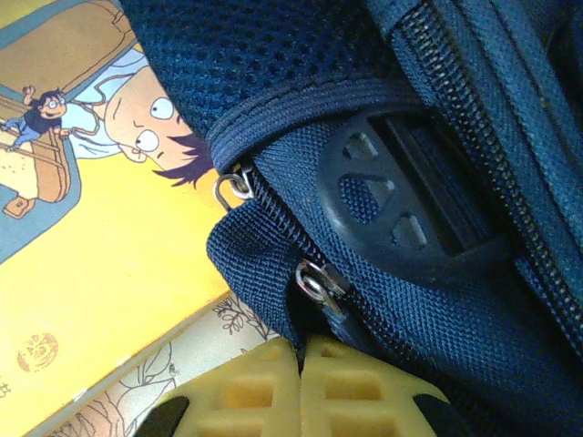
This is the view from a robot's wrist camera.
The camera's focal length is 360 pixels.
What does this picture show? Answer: It shows a close-up of a navy blue fabric bag with zippers and a dark plastic buckle, lying next to a yellow book with a cartoon cover, with yellow gripper fingers at the bottom edge.
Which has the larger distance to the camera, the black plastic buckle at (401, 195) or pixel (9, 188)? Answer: From the camera's viewpoint, the farther of the black plastic buckle at (401, 195) and pixel (9, 188) is pixel (9, 188).
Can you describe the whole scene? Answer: A navy blue bag with a mesh section, zippers and a dark plastic buckle fills most of the right side. On the left is a yellow book whose cover has cartoon figures, with a pale surface printed with line drawings showing beneath it. The yellow fingers of a gripper reach in from the bottom, close to a fabric tab by the zipper.
